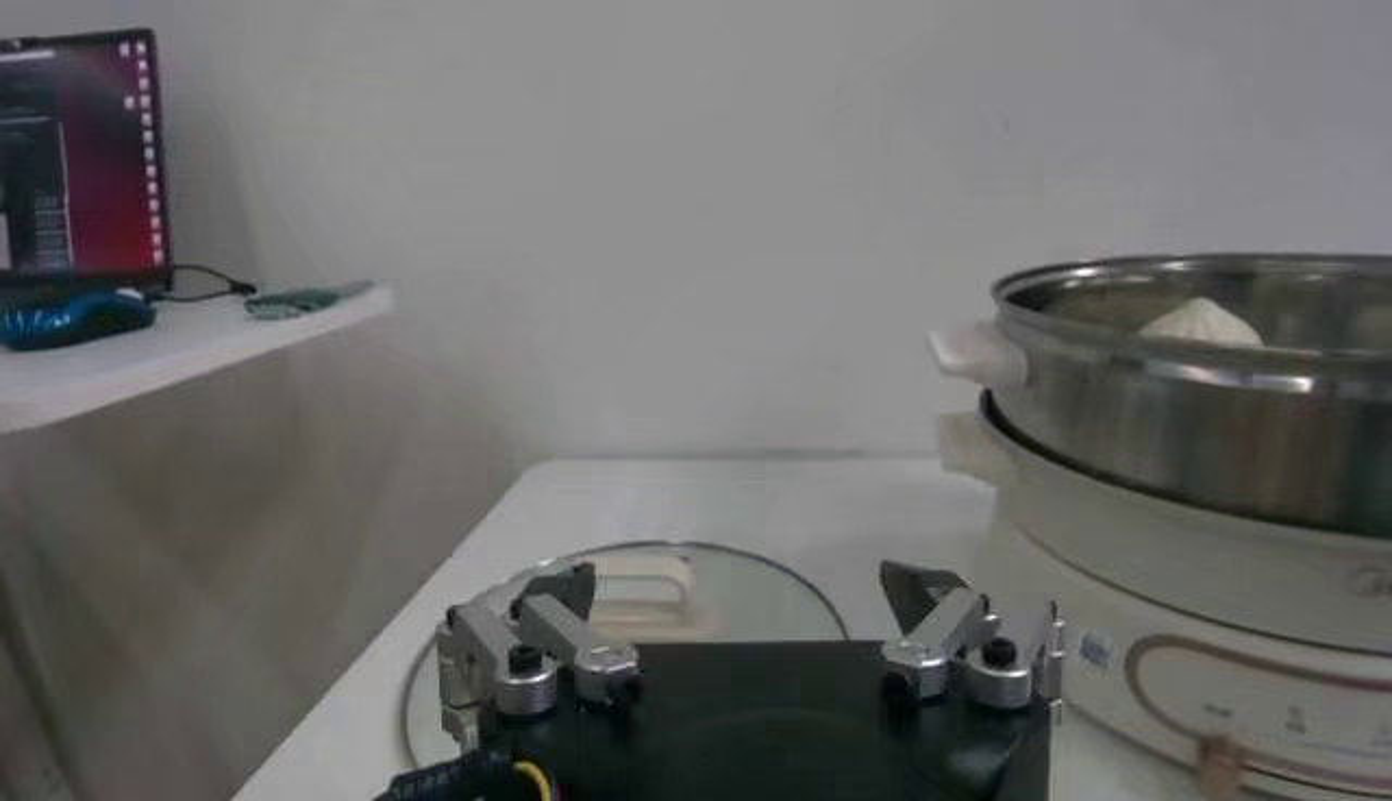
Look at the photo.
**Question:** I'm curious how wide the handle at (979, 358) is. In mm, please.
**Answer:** 46 mm

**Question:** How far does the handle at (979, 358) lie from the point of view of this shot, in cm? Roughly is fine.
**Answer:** 38 cm

